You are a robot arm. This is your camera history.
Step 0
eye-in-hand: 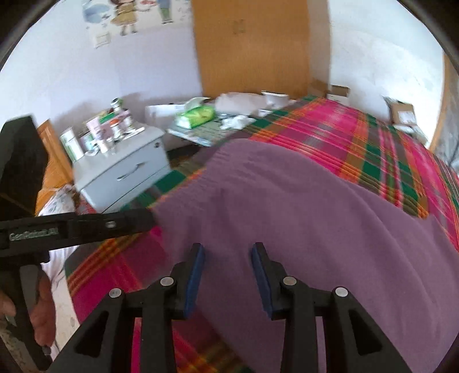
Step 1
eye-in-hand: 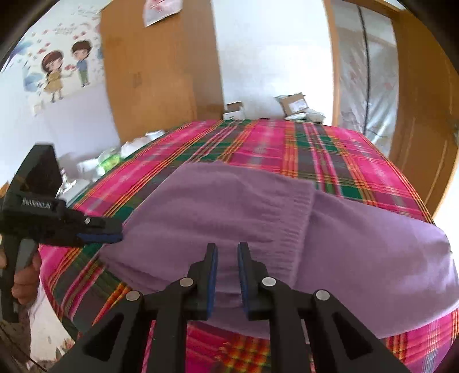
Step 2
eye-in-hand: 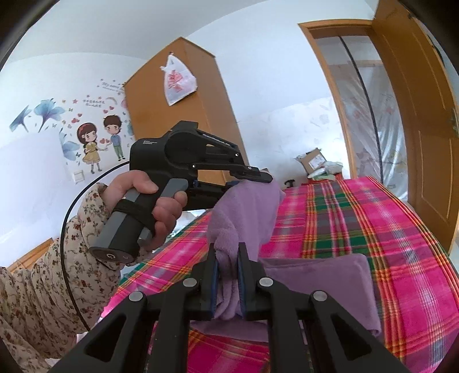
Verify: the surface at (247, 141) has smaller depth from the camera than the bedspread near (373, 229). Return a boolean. false
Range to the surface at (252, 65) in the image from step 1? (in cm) The distance from the camera to the surface at (252, 65) in the image from step 1 is 113.2 centimeters.
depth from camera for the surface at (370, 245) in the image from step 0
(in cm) From where the picture was taken, the surface at (370, 245) in the image from step 0 is about 10.6 centimeters away.
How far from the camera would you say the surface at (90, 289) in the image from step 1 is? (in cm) The camera is separated from the surface at (90, 289) in the image from step 1 by 14.0 centimeters.
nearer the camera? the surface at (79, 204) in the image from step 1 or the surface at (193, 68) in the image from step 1 Between the surface at (79, 204) in the image from step 1 and the surface at (193, 68) in the image from step 1, the lens is nearest to the surface at (79, 204) in the image from step 1.
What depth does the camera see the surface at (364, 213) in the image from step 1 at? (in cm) The photo places the surface at (364, 213) in the image from step 1 at a depth of 17.7 centimeters.
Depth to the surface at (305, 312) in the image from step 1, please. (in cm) The camera is separated from the surface at (305, 312) in the image from step 1 by 6.1 centimeters.
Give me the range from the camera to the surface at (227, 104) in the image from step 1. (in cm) From where the picture was taken, the surface at (227, 104) in the image from step 1 is about 142.4 centimeters away.
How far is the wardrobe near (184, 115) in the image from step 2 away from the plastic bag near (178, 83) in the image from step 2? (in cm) Between the wardrobe near (184, 115) in the image from step 2 and the plastic bag near (178, 83) in the image from step 2, the distance is 24.7 centimeters.
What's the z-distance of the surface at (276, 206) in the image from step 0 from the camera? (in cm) The camera is separated from the surface at (276, 206) in the image from step 0 by 14.3 centimeters.
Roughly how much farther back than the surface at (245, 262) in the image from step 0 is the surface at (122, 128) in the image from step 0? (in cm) The front-to-back separation from the surface at (245, 262) in the image from step 0 back to the surface at (122, 128) in the image from step 0 is 55.9 centimeters.
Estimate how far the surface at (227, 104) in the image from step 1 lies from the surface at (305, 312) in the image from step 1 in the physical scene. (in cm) Measured in 3D, the distance from the surface at (305, 312) in the image from step 1 to the surface at (227, 104) in the image from step 1 is 164.5 centimeters.
